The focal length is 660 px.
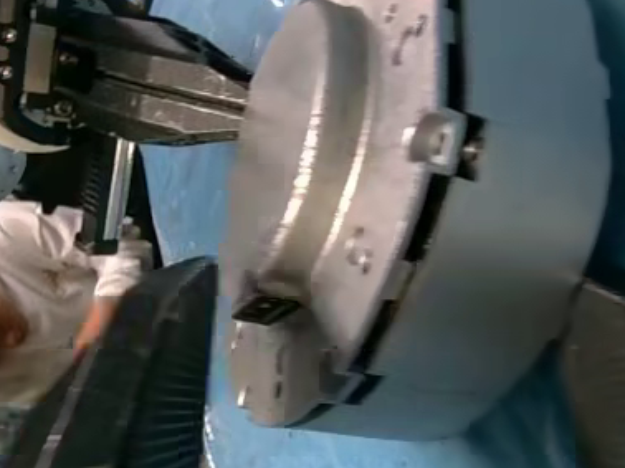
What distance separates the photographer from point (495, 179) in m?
0.079

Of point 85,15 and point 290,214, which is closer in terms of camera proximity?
point 290,214

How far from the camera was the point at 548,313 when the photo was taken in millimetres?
87

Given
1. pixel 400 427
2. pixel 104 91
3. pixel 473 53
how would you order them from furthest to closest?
pixel 104 91 → pixel 400 427 → pixel 473 53

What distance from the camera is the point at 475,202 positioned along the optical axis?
0.260ft

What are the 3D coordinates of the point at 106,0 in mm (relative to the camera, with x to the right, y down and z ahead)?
(-58, -66, 183)

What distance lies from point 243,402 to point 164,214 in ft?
0.844

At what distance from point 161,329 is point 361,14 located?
0.056 m

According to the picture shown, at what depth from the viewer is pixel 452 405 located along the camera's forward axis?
96 millimetres

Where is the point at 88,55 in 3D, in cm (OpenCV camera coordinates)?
(-5.8, -4.6, 16.7)

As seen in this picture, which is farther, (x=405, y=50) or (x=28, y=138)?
(x=28, y=138)

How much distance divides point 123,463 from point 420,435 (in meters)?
0.056

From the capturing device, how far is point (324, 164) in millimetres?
89

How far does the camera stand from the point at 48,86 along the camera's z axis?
16.9 centimetres

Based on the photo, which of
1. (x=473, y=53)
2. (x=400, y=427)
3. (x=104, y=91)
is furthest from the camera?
(x=104, y=91)

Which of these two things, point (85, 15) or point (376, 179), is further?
point (85, 15)

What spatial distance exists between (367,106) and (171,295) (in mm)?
36

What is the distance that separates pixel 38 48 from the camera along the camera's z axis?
166mm

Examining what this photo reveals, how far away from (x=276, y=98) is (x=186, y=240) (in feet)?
0.684

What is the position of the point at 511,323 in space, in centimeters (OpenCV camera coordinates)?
(2.6, 1.2, 8.7)

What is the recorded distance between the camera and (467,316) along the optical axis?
0.085 m

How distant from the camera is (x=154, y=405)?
0.070 m

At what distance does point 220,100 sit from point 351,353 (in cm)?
7.8
